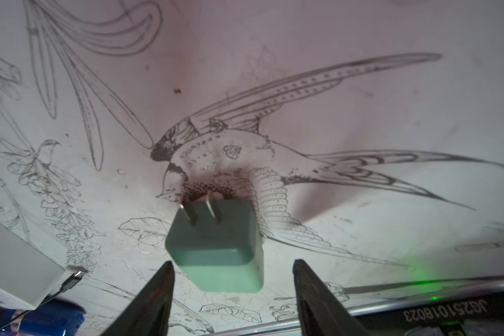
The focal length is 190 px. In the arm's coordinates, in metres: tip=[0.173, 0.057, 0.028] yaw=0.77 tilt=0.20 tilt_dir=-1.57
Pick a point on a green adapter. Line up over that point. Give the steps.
Green adapter: at (216, 250)
Going straight down, the gripper lands at: (234, 272)
Error right in the picture ≈ -0.008 m
Error up in the picture ≈ 0.020 m
Picture right, in the arm's axes = (cos(yaw), sin(yaw)) = (cos(0.77), sin(0.77)) = (0.718, 0.696)
Picture up, in the arm's axes = (-sin(yaw), cos(yaw)) = (-0.696, 0.718)
Move = error right * picture right + error up * picture up = -0.008 * (0.718, 0.696) + 0.020 * (-0.696, 0.718) = (-0.020, 0.009) m
Target = tip + move = (0.173, 0.057) + (-0.020, 0.009) = (0.153, 0.066) m
Distance to move = sqrt((-0.020)^2 + 0.009^2) = 0.022 m
Lined up to begin with (within 0.02 m)? 0.022 >= 0.02, so no
